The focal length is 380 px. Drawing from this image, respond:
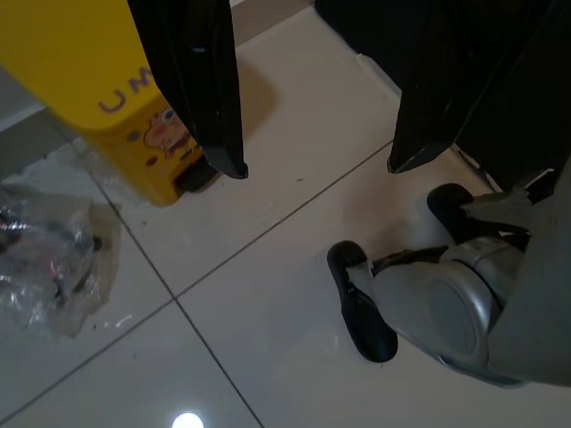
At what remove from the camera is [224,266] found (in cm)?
59.5

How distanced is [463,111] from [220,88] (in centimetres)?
5.0

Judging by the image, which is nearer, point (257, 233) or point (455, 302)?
point (455, 302)

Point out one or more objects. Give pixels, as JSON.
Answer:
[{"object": "yellow bin", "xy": [85, 93]}]

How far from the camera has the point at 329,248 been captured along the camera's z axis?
62.6cm

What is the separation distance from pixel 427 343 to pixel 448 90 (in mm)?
238

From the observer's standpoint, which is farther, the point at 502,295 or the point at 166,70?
the point at 502,295

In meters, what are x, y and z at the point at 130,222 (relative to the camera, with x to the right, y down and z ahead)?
(-0.247, 0.015, 0.592)

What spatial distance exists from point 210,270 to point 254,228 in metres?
0.099

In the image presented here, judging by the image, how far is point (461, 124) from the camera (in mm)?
80

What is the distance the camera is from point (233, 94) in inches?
3.35

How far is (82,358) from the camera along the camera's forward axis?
20.01 inches

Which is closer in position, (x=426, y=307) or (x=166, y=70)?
(x=166, y=70)

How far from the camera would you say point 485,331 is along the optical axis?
204 mm

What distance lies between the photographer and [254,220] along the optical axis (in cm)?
62.7

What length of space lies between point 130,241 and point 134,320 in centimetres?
12.0

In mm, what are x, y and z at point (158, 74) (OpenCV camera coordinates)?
(-24, -27, 72)

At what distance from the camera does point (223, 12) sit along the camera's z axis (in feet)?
0.236
